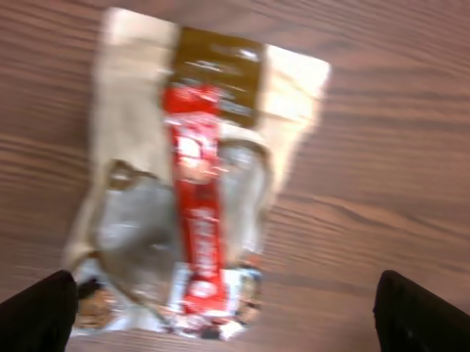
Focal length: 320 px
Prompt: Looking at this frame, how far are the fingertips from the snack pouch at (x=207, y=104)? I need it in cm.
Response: 13.3

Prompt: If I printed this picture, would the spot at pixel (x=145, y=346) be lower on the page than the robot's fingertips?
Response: yes

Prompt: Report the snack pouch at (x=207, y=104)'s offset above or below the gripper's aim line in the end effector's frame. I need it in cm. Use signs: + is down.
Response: -2.5

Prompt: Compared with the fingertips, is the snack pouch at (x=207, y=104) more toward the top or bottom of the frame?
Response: top

